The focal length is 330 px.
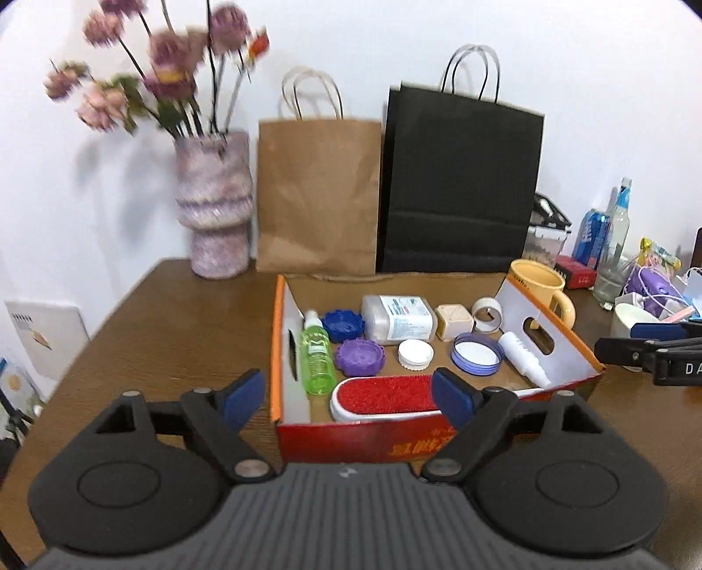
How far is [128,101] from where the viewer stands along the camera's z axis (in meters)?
0.329

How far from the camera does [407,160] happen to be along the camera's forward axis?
1.498ft

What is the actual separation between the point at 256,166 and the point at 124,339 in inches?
14.30

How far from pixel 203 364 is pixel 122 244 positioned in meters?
0.460

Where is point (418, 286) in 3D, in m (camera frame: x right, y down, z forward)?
(0.093, -0.009, 0.432)

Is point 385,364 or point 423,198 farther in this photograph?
point 423,198

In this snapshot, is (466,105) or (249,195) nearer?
(466,105)

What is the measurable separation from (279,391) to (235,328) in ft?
0.674

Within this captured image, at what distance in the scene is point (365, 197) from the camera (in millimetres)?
513

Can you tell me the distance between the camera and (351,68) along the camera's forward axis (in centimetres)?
46.8

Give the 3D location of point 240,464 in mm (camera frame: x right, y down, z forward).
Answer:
(-23, 37, 60)

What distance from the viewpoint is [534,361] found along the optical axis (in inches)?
13.58

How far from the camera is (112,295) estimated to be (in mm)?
658

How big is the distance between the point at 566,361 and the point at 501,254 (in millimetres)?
257

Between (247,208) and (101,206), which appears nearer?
(247,208)

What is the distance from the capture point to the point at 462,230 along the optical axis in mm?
506

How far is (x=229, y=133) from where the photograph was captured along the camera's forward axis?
1.388 ft

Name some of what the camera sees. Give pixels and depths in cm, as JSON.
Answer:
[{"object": "red lint brush", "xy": [381, 394], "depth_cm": 29.1}, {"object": "white tube", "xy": [524, 353], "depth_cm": 35.5}, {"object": "green spray bottle", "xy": [316, 355], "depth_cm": 33.2}, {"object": "flower vase", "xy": [215, 205], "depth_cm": 45.9}, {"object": "tape roll", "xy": [487, 314], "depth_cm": 42.9}, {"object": "blue-rimmed lid", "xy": [478, 353], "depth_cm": 38.8}]
